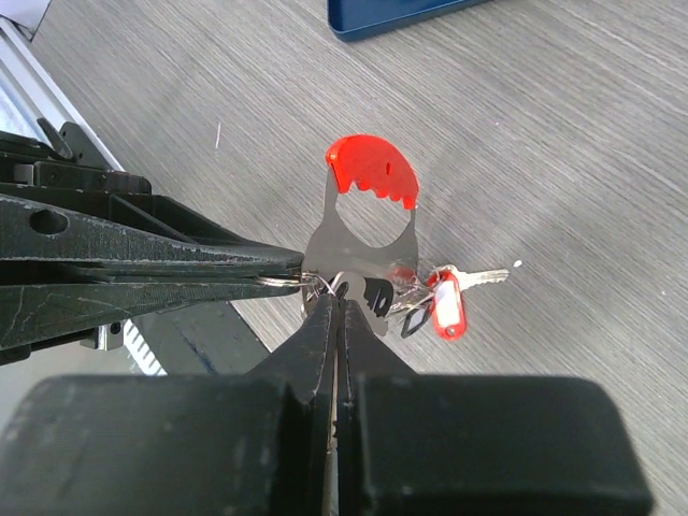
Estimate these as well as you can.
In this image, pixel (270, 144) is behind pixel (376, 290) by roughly 18.3 centimeters.
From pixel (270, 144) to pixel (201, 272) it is 23.9 centimeters.
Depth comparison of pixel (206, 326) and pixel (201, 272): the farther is pixel (206, 326).
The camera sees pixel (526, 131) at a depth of 27.6 centimeters.
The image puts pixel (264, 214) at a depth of 36.0 centimeters.
